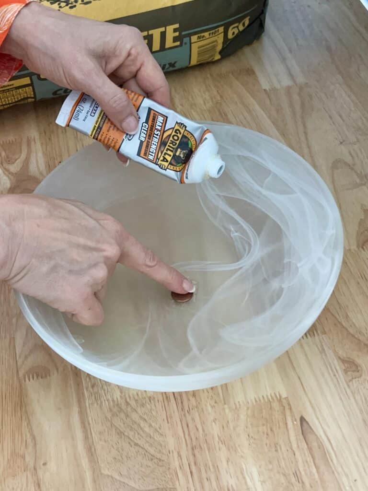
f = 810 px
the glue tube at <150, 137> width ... 4.7 cm
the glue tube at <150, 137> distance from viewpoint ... 64.7 cm
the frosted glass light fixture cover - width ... 27.0 cm
